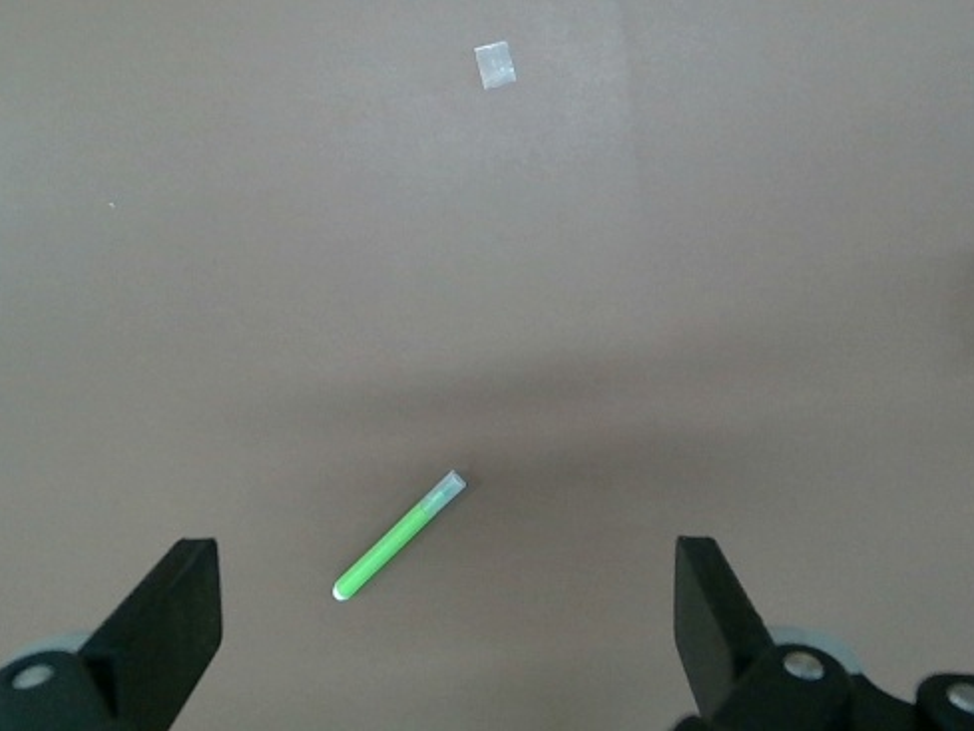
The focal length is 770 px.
Prompt: What distance along the pointing axis separates the jaws from the green pen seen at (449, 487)?
Response: 39.4cm.

Prompt: Does the green pen lie on the left-hand or right-hand side of the gripper?
Response: Left.

